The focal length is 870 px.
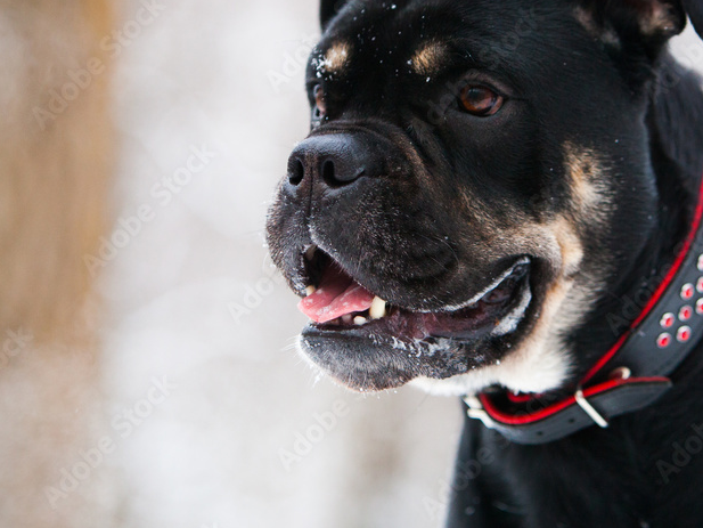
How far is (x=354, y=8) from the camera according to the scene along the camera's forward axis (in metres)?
2.53

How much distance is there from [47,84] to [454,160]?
2.37 m

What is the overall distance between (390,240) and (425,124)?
35 centimetres

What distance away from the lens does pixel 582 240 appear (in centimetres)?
227

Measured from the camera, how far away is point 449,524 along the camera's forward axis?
2654mm

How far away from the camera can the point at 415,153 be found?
85.6 inches

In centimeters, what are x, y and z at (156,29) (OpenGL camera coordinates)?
(-227, 274, -1031)

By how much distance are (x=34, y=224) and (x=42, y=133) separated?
15.8 inches

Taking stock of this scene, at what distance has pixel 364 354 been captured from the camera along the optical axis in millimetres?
2236

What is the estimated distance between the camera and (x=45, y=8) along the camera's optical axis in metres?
3.84

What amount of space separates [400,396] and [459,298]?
18.0 feet

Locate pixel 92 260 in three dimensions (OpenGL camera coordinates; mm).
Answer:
(-1204, 17, -4146)

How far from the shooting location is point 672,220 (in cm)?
230

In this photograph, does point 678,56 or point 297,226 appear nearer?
point 297,226

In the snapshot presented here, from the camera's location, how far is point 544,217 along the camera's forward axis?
222 cm

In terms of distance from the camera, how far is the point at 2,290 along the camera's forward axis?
156 inches

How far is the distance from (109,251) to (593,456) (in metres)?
2.85

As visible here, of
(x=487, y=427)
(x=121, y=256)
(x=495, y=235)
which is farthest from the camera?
(x=121, y=256)

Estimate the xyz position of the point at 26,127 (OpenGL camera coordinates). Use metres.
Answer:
(-1.41, 0.60, -3.88)

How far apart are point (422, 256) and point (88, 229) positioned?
2460 millimetres

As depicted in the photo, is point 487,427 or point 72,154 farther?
point 72,154

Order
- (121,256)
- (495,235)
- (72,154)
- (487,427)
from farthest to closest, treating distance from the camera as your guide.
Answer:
1. (121,256)
2. (72,154)
3. (487,427)
4. (495,235)

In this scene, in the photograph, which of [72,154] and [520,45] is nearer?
[520,45]
